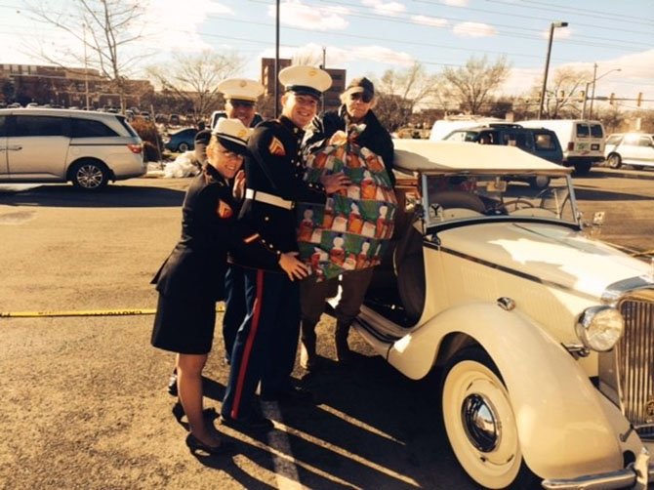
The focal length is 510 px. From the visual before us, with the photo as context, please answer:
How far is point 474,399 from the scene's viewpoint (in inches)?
114

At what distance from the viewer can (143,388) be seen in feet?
12.3

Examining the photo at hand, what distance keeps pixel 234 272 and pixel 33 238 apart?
223 inches

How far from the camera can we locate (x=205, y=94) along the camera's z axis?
38.1 metres

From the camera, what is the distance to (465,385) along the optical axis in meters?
2.99

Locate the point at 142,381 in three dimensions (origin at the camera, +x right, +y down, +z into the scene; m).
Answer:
(-1.38, 1.02, 3.85)

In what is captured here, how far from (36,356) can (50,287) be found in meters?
1.90

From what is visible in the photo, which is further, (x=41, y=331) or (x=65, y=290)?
(x=65, y=290)

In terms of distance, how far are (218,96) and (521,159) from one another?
40.4 m

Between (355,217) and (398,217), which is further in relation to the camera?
(398,217)

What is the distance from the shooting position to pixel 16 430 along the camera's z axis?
3174mm

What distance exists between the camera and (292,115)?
10.5 feet

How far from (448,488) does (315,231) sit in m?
1.71

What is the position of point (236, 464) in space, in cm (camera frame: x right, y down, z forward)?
(-52, 126, 297)

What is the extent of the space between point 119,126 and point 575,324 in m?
12.2

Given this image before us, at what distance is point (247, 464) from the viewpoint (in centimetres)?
297

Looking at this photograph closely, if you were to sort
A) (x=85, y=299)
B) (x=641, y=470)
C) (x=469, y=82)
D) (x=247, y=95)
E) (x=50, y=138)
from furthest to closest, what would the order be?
(x=469, y=82), (x=50, y=138), (x=85, y=299), (x=247, y=95), (x=641, y=470)

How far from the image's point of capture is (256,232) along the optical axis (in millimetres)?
3021

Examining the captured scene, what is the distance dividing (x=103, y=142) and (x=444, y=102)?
162 feet

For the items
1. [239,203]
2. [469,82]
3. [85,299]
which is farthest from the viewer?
[469,82]

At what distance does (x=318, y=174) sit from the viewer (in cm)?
345

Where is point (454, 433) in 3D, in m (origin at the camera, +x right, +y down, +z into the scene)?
(0.75, 1.11, 3.02)

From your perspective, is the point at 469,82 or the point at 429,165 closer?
the point at 429,165
